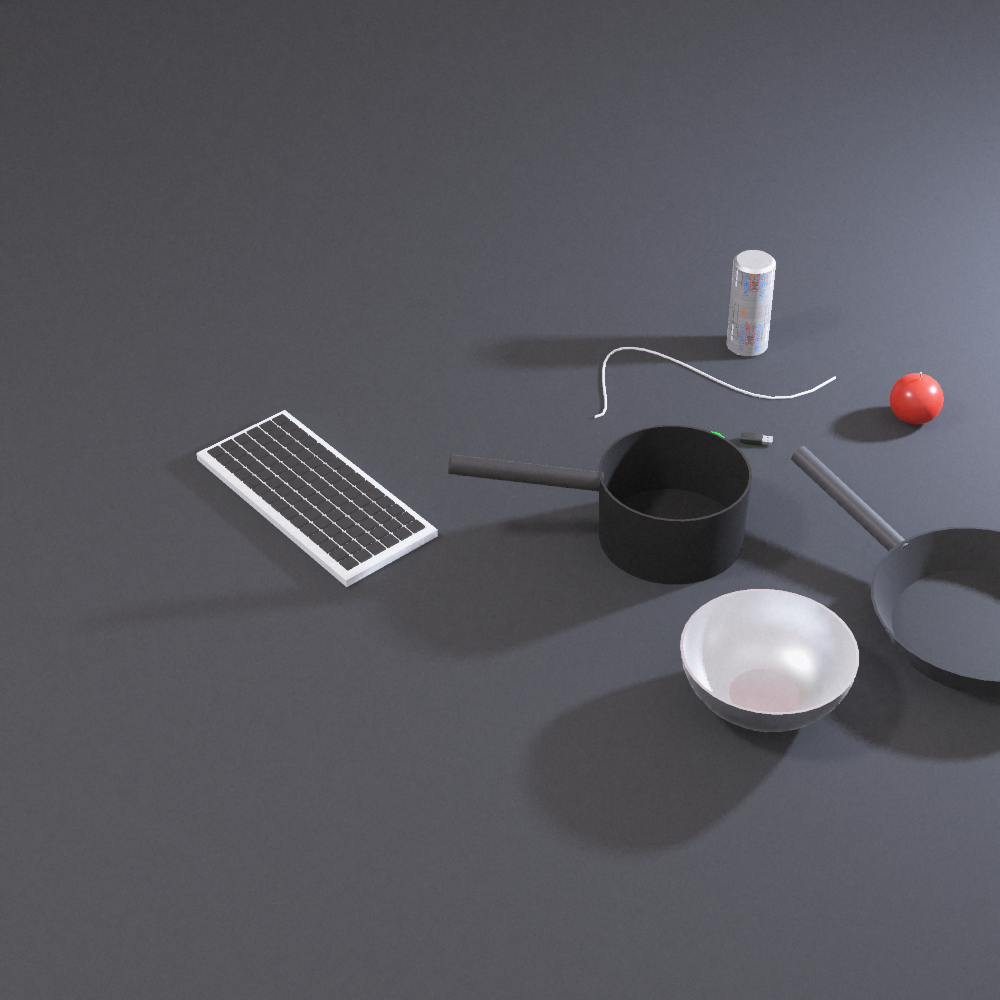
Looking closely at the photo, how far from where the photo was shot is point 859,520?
2.03m

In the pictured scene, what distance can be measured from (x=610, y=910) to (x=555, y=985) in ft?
0.32

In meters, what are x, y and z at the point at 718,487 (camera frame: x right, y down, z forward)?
(0.253, -0.014, 2.103)

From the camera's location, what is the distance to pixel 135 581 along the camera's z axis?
2030mm

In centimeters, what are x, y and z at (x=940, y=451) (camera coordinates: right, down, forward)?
(53.1, -5.9, 218.9)

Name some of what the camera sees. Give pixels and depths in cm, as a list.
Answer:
- keyboard (317, 497): 211.2 cm
- plug (755, 439): 219.7 cm

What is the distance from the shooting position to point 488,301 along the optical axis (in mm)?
2450

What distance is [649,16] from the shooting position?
311.3 cm

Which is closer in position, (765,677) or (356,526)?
(765,677)

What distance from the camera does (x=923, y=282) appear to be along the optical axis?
247.1 centimetres

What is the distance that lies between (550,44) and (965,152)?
0.73 metres

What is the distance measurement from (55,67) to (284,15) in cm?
40.6

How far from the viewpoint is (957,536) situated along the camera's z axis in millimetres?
2014

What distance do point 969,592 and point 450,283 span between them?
86.1cm

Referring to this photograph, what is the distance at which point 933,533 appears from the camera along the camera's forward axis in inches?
79.10

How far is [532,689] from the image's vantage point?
1.89m

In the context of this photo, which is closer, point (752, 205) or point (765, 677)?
point (765, 677)
